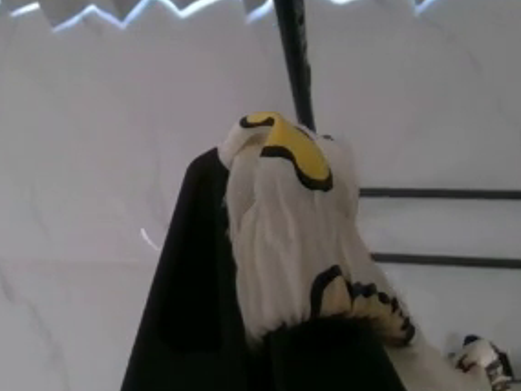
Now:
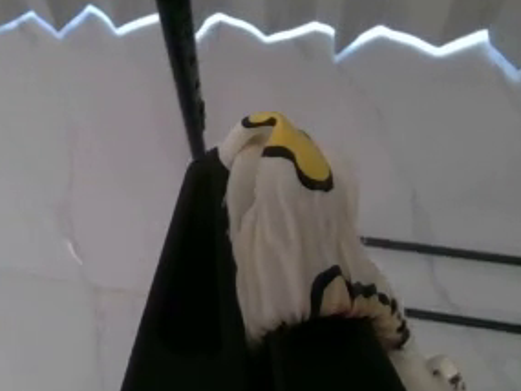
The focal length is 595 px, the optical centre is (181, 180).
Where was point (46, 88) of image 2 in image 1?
[119, 78]
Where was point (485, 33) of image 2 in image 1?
out of view
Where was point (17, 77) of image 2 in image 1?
[88, 71]
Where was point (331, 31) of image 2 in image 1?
out of view
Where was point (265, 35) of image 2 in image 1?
out of view
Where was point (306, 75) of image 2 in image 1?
[387, 30]
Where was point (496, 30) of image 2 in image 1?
out of view
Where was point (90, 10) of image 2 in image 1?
out of view
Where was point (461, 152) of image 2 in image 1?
out of view
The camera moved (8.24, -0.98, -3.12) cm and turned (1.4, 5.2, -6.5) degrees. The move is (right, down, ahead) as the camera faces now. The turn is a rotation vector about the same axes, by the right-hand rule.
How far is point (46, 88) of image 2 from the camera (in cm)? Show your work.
Same point in image 1: (119, 78)
Lens distortion: small
With the camera's turn undone = (119, 78) rotated by (-1.4, -5.2, 6.5) degrees = (76, 82)
Shift in x = 76 - 46 = 30 px
Pixels from centre = 76 - 181 = -105 px
Depth = (focal length * move right - pixels from centre * move ahead) / shift = (595 * 8.24 - (-105) * (-3.12)) / 30 = (4902.8 - 327.6) / 30 = 4575.2 / 30 = 152.5 cm
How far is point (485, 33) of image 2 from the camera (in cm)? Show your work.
Same point in image 1: out of view, so can't triangulate
Depth: about 142.0 cm
